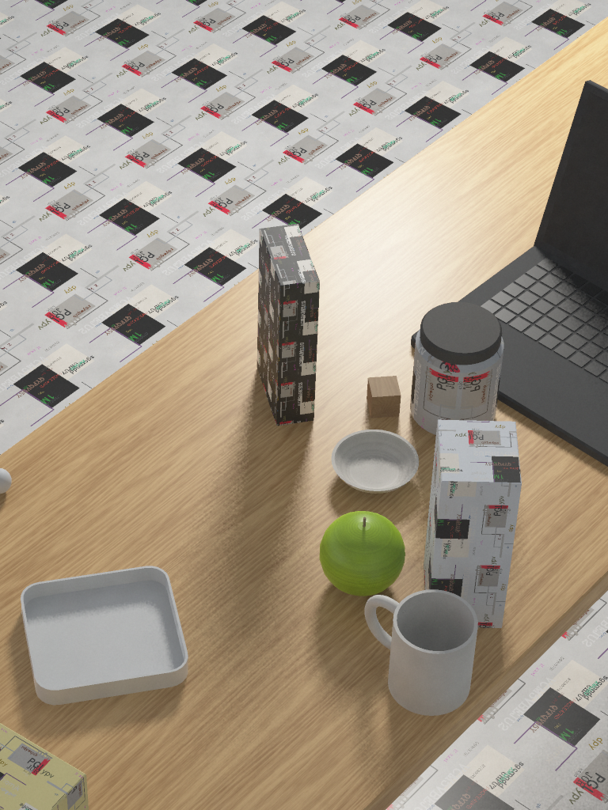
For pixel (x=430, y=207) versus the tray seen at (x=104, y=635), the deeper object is pixel (x=430, y=207).
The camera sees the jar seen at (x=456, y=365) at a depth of 202cm.
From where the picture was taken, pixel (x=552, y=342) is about 217cm away.
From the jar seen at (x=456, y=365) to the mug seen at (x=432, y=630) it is 28cm.
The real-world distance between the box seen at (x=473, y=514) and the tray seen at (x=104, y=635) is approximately 34cm.
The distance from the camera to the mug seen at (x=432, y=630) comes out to 186cm.
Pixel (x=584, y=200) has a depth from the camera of 223cm.
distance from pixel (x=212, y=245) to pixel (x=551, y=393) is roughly 144cm
